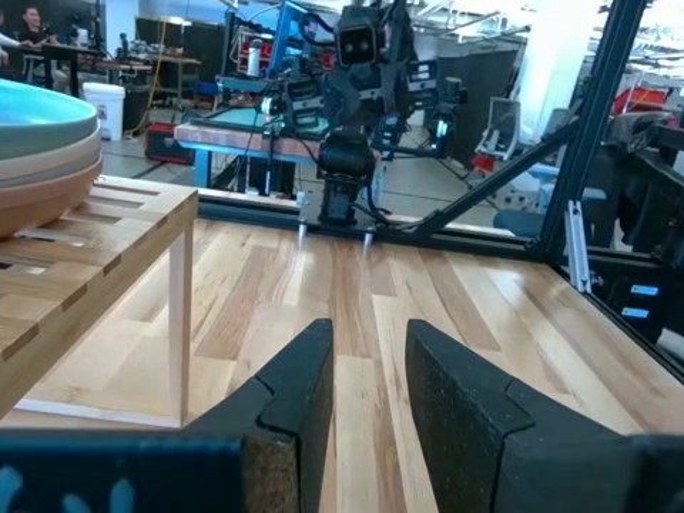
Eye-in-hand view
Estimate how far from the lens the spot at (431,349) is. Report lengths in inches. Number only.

3.5

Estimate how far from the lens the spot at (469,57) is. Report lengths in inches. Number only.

193.7

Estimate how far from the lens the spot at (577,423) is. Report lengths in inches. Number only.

2.4

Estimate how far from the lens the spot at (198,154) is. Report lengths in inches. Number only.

73.4

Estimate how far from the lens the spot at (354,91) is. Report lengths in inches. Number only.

20.6

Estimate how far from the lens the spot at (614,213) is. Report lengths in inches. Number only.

79.5

